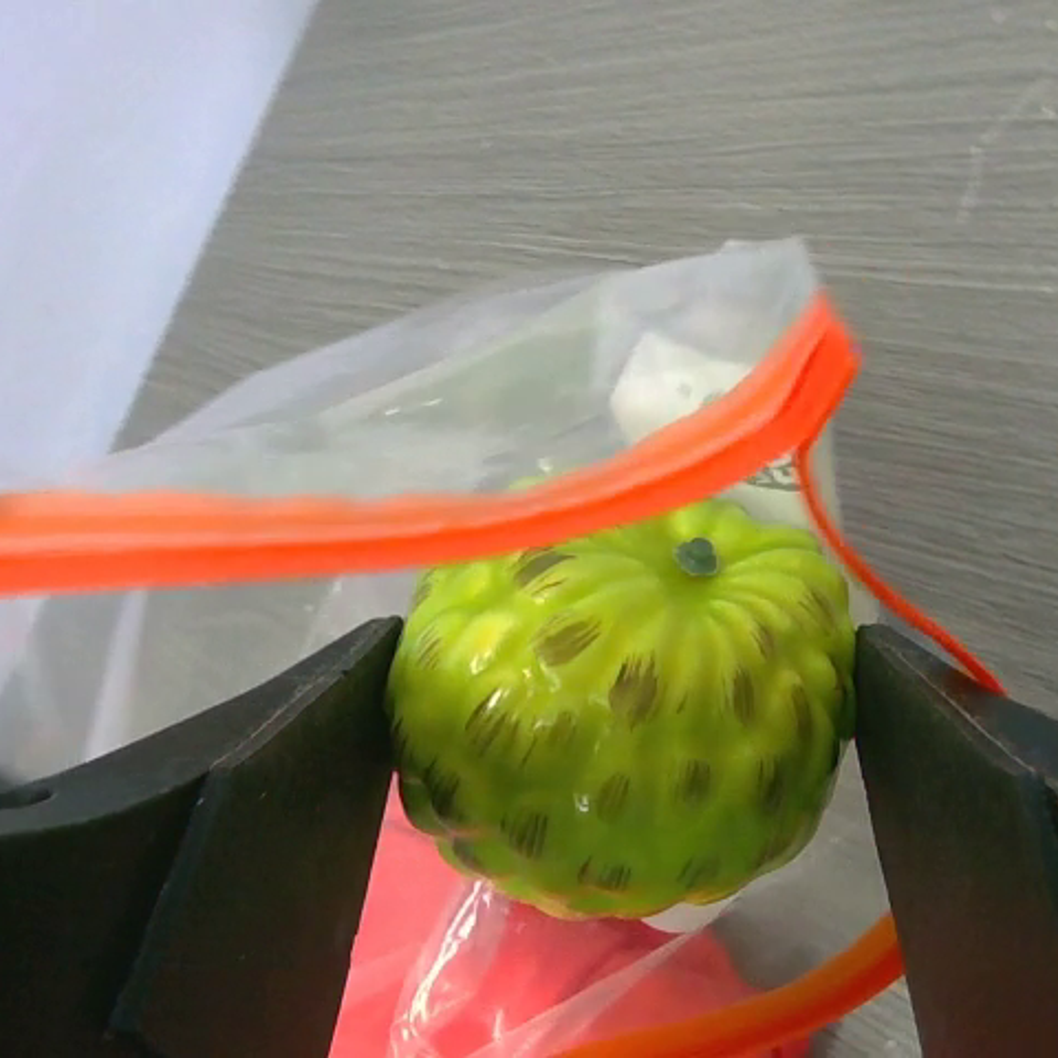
The green fruit located at [618, 704] less wide than 4 cm? Return a boolean.
=> False
